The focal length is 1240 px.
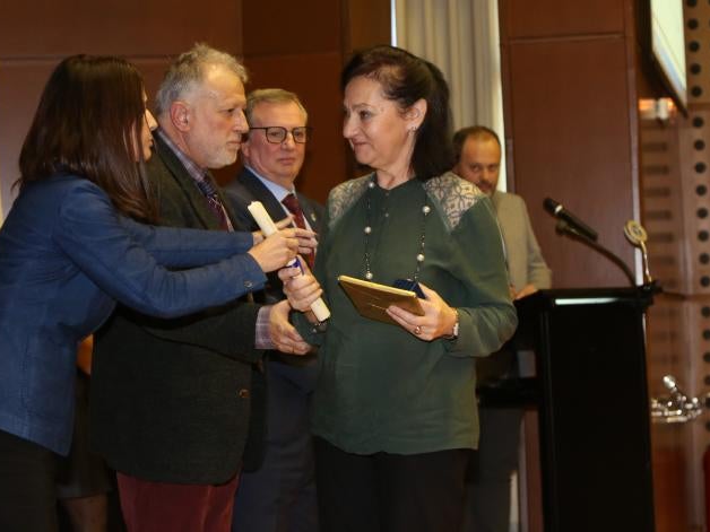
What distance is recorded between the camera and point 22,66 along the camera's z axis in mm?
5698

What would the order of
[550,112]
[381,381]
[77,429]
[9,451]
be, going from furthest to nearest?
[550,112] → [77,429] → [381,381] → [9,451]

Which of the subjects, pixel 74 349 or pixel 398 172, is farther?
pixel 398 172

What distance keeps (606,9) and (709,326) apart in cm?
215

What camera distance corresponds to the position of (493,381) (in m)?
4.60

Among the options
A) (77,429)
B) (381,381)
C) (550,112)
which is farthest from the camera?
(550,112)

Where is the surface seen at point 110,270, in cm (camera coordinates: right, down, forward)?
(-49, 1, 249)

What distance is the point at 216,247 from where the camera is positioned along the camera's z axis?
287 centimetres

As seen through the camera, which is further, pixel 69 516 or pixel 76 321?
pixel 69 516

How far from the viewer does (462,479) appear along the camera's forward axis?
115 inches

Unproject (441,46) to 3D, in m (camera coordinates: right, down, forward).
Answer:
(0.43, -1.10, 6.21)

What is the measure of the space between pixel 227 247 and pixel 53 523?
2.49ft

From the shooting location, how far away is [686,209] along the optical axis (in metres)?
7.18

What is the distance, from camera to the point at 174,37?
583 cm

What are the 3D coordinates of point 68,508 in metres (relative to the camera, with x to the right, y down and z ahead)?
(-1.03, 0.87, 4.44)

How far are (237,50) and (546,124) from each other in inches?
59.7

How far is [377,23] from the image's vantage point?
5956 millimetres

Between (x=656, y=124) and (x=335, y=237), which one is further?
(x=656, y=124)

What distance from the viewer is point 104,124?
2.55 metres

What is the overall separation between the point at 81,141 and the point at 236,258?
427 millimetres

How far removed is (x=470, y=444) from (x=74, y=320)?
965 mm

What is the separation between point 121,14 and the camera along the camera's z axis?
579 cm

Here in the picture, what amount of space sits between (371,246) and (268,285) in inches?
33.7
